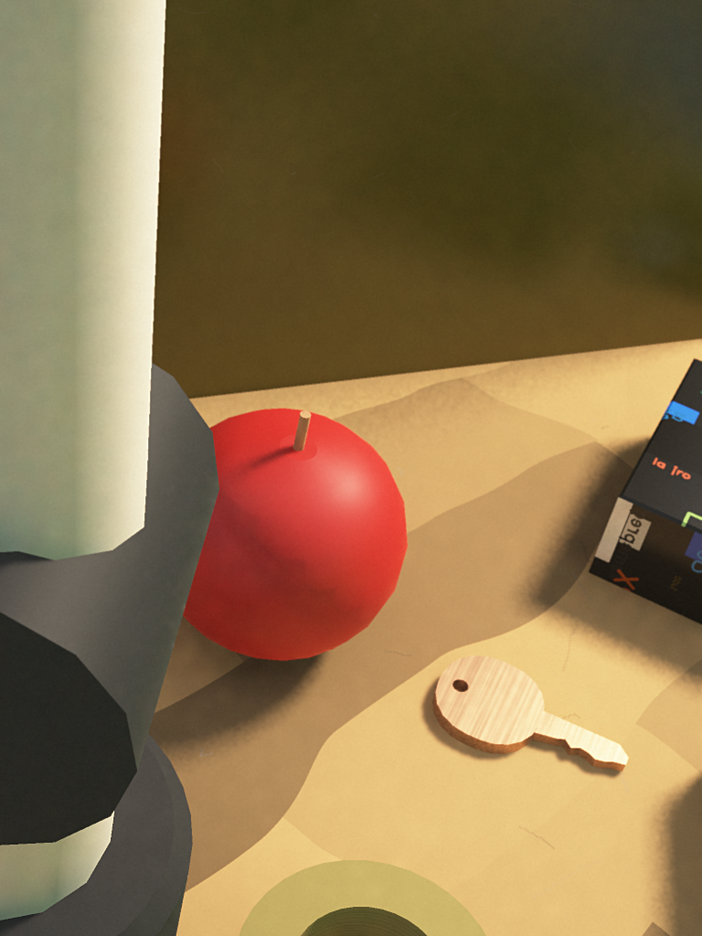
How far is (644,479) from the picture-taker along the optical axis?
423 mm

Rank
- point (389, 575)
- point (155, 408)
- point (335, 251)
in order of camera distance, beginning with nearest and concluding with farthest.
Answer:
point (155, 408)
point (389, 575)
point (335, 251)

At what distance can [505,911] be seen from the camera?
35.5 centimetres

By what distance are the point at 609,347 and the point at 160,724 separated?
0.21 meters

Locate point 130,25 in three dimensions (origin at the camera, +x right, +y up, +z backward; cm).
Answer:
(-2.5, 5.1, -18.6)

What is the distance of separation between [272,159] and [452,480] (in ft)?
0.34

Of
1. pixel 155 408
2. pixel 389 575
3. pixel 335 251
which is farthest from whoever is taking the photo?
pixel 335 251

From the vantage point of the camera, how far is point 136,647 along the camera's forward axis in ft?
0.79

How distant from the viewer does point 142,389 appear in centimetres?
23.0

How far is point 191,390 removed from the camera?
459 mm

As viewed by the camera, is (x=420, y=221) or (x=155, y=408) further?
(x=420, y=221)

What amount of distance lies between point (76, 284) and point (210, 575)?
0.17 metres

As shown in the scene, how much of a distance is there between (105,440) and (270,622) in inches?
5.74

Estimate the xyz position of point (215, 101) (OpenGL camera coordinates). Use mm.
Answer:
(-33, 89, -394)

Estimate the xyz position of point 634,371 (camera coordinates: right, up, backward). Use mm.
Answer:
(89, 30, -508)

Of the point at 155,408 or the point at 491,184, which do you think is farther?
the point at 491,184

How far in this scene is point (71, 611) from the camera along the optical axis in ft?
0.75

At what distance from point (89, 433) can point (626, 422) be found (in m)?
0.29

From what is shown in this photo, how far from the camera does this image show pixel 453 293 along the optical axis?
0.47 metres

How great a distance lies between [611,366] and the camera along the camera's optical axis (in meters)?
0.51

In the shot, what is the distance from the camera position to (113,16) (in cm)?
18.3

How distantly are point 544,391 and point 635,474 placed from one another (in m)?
0.07
